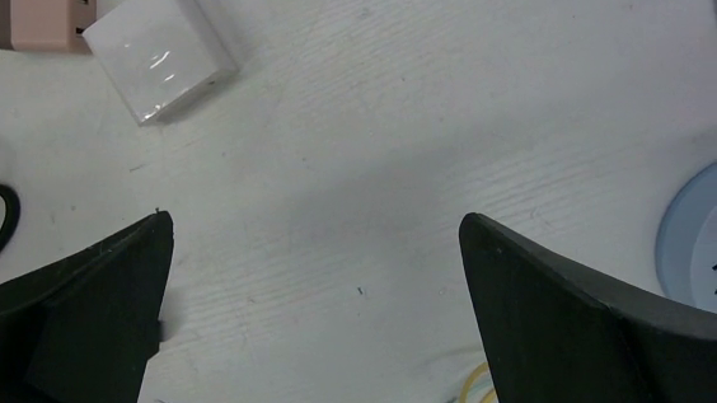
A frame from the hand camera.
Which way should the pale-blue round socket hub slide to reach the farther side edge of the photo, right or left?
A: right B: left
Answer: B
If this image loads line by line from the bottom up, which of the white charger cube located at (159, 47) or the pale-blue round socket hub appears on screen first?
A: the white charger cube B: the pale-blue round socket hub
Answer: B
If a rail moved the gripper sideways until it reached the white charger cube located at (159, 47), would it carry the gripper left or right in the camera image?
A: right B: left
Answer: B
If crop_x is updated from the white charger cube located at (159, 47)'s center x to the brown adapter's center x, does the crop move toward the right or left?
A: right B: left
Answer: B
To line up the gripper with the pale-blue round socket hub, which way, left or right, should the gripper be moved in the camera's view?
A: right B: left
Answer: A
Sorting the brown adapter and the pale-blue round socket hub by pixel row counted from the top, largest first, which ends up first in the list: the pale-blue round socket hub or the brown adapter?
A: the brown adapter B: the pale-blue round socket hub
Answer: B
